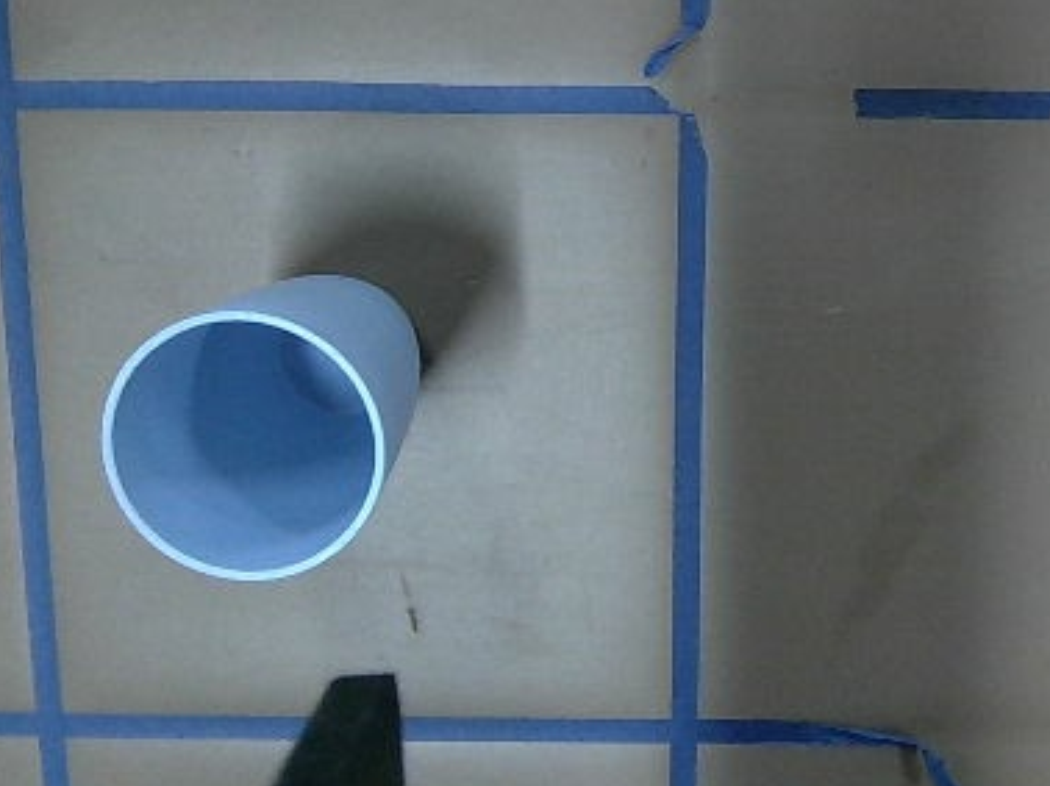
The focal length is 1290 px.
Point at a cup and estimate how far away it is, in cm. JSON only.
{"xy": [259, 417], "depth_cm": 44.0}
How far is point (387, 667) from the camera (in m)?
0.485
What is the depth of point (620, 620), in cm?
48.1
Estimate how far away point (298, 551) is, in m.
0.376
